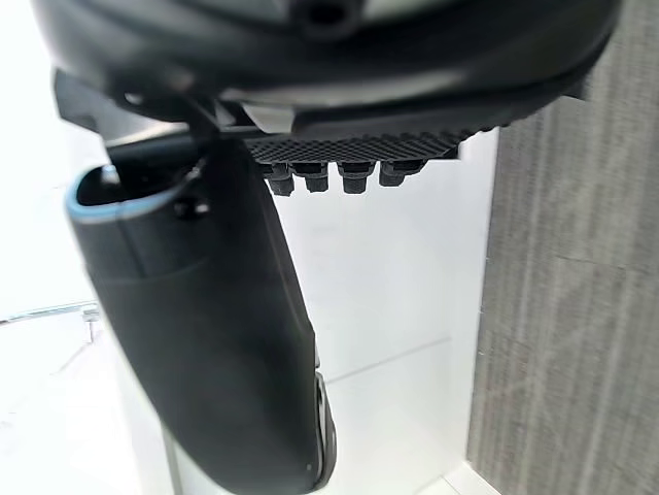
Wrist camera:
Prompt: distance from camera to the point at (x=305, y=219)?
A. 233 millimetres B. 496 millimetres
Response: B.

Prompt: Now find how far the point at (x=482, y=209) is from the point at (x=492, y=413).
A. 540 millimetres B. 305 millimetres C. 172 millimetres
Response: A.

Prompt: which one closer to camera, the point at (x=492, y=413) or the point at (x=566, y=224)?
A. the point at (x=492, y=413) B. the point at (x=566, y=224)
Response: B.

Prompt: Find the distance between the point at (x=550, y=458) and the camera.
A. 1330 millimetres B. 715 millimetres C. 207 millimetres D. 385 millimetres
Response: B.

